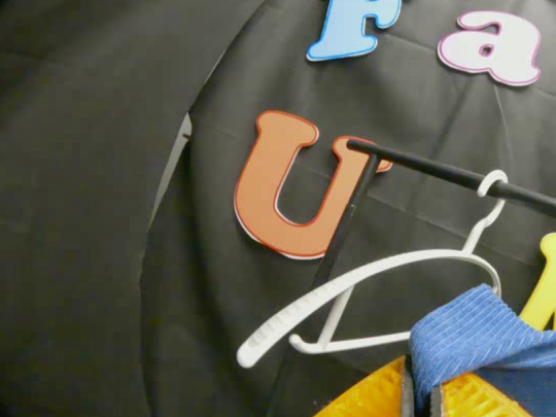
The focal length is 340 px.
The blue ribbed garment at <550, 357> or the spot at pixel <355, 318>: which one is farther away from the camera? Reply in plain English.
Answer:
The spot at pixel <355, 318> is further.
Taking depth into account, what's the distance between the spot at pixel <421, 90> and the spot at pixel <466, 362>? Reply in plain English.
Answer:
Around 0.601m.
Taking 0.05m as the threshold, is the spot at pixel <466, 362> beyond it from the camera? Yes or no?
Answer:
Yes.
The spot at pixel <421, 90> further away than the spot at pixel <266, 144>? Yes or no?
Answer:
No.
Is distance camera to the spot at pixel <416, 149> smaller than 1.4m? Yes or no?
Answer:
Yes.
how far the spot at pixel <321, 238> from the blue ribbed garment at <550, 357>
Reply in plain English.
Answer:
Looks like 0.506m.
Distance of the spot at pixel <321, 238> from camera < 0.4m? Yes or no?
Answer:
No.
